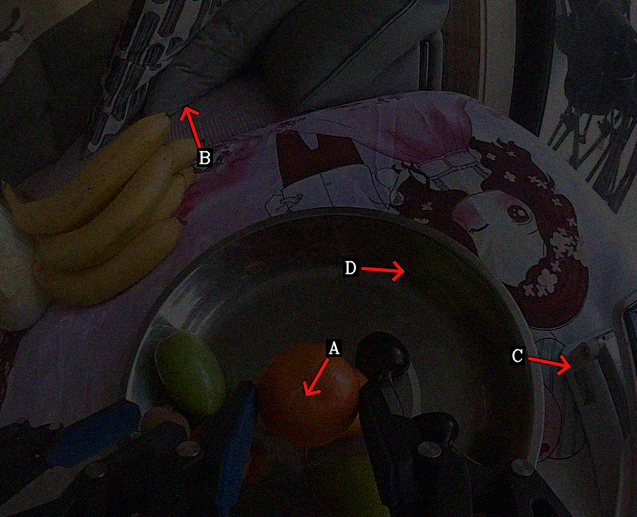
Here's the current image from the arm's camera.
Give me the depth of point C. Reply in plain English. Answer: The range from the camera to point C is 143 millimetres.
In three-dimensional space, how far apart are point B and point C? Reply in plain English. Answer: The vector from point B to point C has a length of 612 millimetres.
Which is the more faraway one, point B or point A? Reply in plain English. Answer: Between point B and point A, the more distant from the lens is point B.
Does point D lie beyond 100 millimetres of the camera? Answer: yes
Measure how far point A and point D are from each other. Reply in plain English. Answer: The distance from point A to point D is 119 millimetres.
